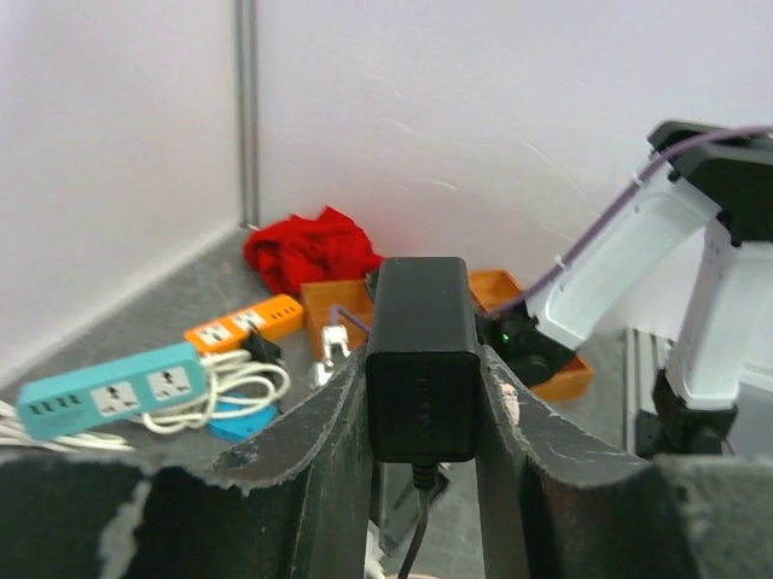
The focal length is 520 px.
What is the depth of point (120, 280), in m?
0.749
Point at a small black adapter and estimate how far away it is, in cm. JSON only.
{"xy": [424, 379], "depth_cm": 12.0}
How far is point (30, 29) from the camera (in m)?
0.535
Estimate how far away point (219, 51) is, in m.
0.808
